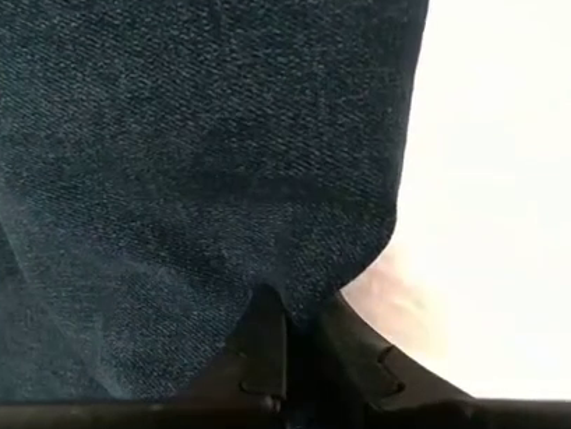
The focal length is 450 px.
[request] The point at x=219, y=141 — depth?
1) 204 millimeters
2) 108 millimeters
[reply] 2
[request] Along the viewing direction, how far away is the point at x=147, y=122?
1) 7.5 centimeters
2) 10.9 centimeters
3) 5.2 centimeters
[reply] 2
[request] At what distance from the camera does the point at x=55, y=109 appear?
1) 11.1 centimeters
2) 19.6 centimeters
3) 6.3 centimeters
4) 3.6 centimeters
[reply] 1
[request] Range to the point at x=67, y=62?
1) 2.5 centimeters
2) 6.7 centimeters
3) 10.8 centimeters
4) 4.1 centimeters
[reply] 3
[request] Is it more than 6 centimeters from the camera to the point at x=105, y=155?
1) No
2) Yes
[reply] 2
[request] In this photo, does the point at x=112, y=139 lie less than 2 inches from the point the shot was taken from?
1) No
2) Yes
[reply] 1
